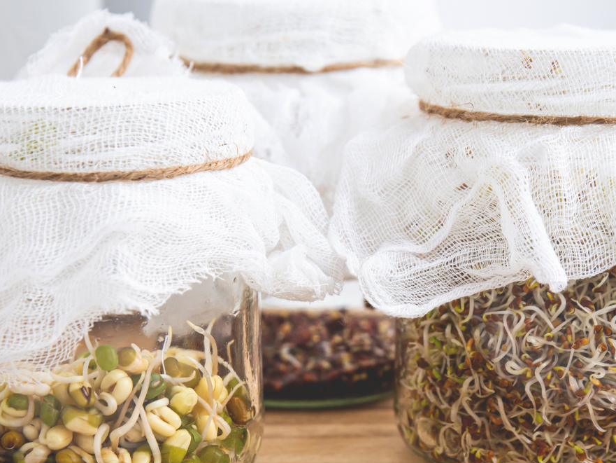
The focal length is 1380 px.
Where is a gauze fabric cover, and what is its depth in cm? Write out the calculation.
Pixel: (110, 54)
Opposite edges: (29, 57), (172, 48)
Span in the image = sqrt((172 - 29)^2 + (57 - 48)^2) = 143 px
Physical span ≈ 5.0 cm
Depth = focal length * physical span / span in the image = 1380 * 5.0 / 143 = 48.3 cm
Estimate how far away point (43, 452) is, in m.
0.40
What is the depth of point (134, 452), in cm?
40.3
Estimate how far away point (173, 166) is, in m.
0.40
